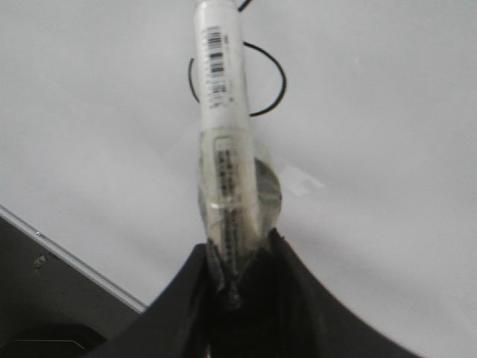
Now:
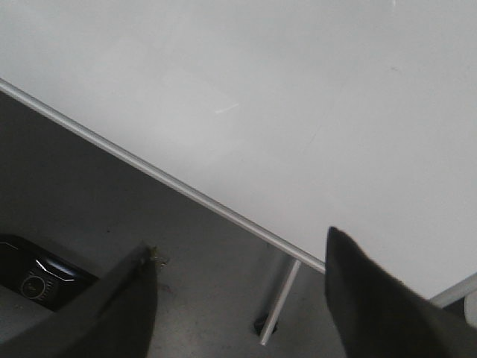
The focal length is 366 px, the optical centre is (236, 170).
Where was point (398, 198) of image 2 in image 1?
out of view
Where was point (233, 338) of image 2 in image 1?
out of view
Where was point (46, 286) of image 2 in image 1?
out of view
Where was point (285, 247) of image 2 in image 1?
out of view
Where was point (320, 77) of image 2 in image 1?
out of view
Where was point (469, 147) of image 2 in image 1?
out of view
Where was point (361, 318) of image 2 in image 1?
on the gripper
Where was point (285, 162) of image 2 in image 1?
out of view
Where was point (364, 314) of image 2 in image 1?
on the gripper
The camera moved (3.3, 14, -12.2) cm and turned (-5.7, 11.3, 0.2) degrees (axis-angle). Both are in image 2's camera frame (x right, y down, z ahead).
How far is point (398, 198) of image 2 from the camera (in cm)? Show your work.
Match in image 1: out of view, so can't triangulate
Depth ≈ 37.4 cm
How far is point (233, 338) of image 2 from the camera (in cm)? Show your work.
Match in image 1: out of view, so can't triangulate
Depth ≈ 108.4 cm
